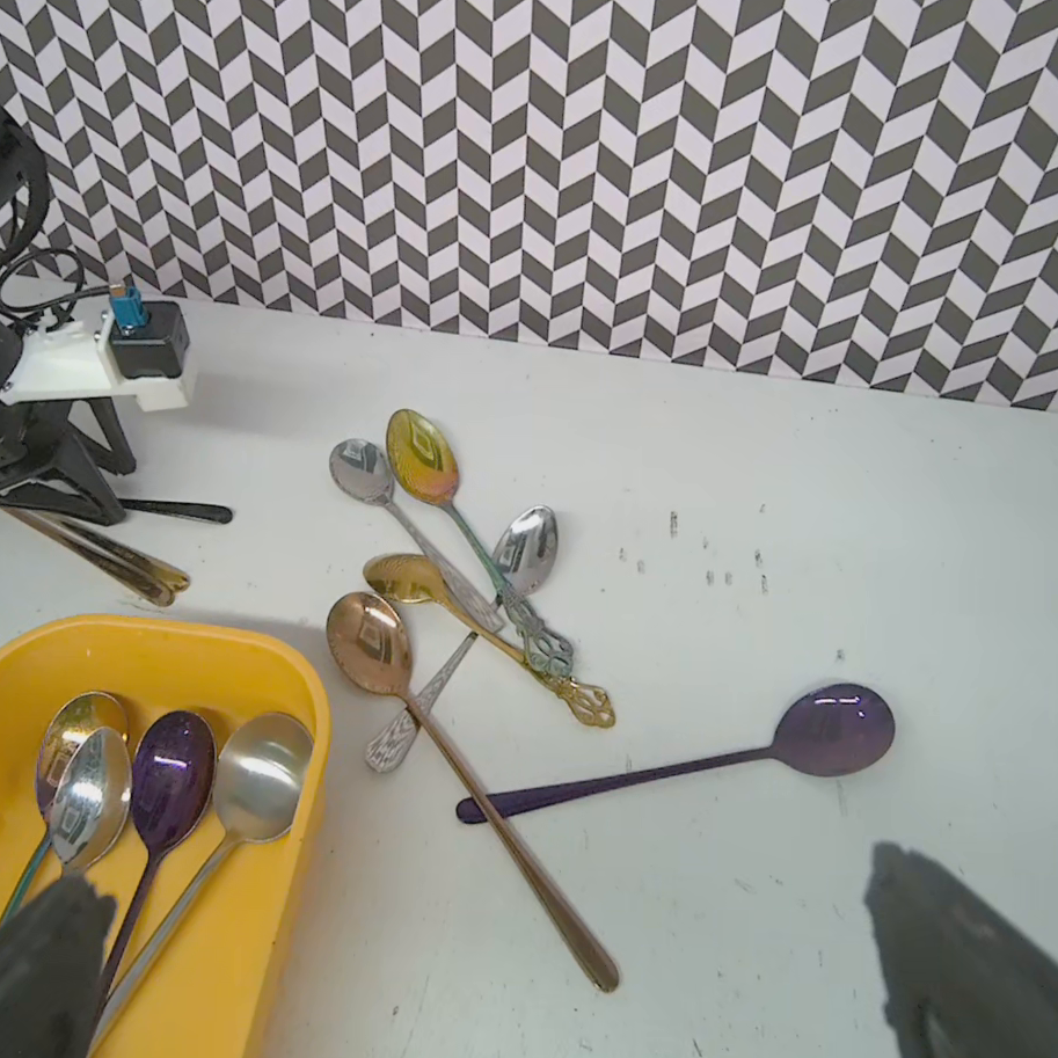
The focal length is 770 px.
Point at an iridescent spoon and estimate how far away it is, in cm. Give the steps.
Pixel: (425, 468)
Edge pixels: (394, 414), (554, 675)
Apparent span = sqrt((554 - 394)^2 + (675 - 414)^2) = 306 px
Real span ≈ 18.6 cm
Distance = focal length * real span / apparent span = 770 * 18.6 / 306 = 46.8 cm
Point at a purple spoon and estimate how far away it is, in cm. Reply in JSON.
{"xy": [836, 729], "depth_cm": 37.3}
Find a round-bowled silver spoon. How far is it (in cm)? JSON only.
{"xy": [526, 551], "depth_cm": 45.5}
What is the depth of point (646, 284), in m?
0.56
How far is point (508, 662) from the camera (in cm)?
41.6
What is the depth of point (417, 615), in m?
0.44
